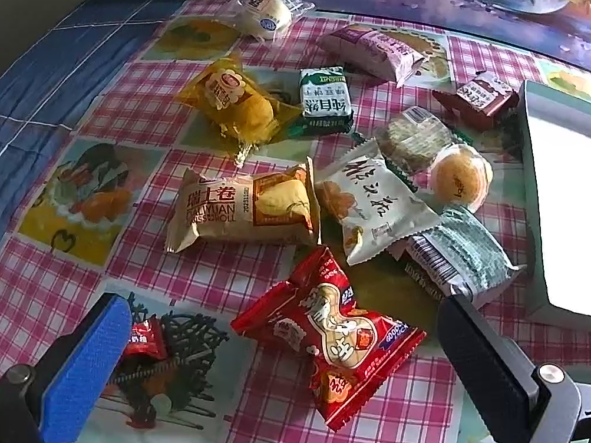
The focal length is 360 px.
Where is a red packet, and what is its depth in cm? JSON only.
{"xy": [330, 337], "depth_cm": 15.9}
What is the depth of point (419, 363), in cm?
18.6
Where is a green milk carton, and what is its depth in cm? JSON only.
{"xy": [324, 102], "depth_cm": 28.6}
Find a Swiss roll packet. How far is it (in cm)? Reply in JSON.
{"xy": [248, 210], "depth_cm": 22.1}
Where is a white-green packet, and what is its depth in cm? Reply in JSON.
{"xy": [468, 254], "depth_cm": 19.4}
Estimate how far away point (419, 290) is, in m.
0.213
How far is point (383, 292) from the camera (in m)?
0.216
